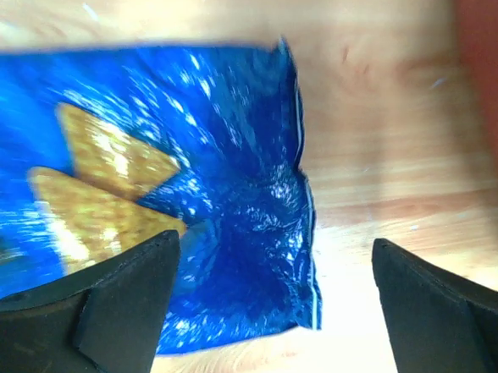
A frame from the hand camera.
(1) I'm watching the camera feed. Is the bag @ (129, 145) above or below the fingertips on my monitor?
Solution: Above.
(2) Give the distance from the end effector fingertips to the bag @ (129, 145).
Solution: 4.1 in.
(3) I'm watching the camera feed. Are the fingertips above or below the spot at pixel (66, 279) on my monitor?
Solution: Above.
